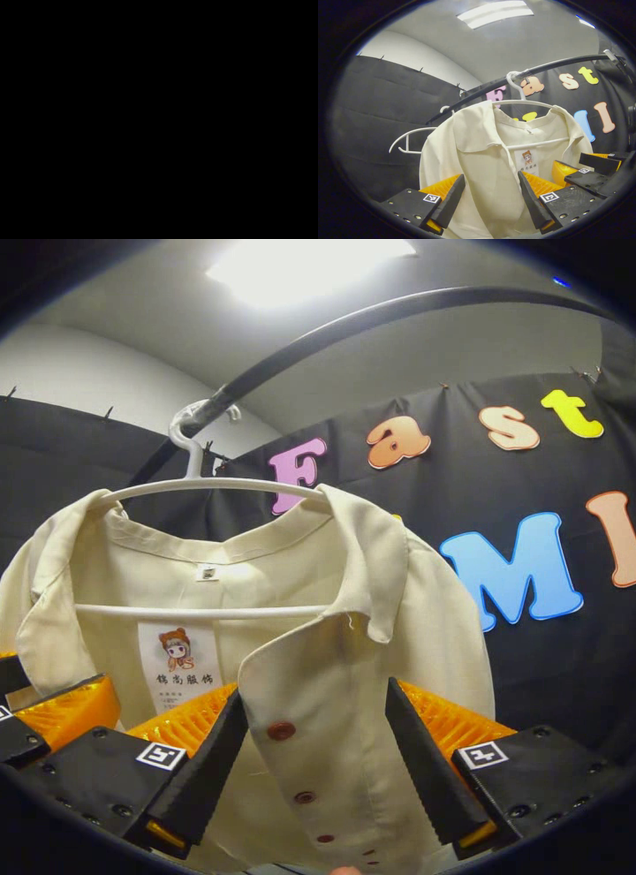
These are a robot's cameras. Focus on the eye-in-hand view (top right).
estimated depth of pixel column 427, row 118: 100 cm
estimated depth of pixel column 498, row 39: 156 cm
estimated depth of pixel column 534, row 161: 16 cm
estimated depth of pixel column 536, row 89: 90 cm
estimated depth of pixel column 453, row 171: 14 cm
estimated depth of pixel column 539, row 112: 78 cm
